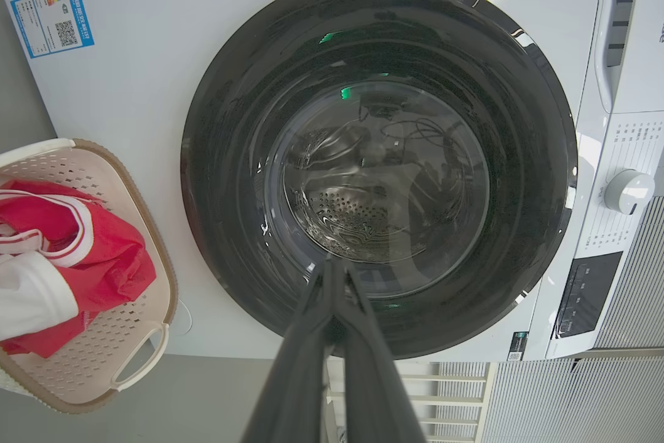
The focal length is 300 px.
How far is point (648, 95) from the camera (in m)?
0.293
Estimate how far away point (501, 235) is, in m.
0.350
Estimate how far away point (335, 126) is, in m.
0.355
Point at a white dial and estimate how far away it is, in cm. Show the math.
Location: (628, 191)
Edge pixels: (621, 212), (636, 171)
Size in the image = sqrt((636 - 621)^2 + (212 - 171)^2) = 44 px
Physical size ≈ 4.8 cm
Depth = focal length * physical size / size in the image = 300 * 4.8 / 44 = 32.7 cm
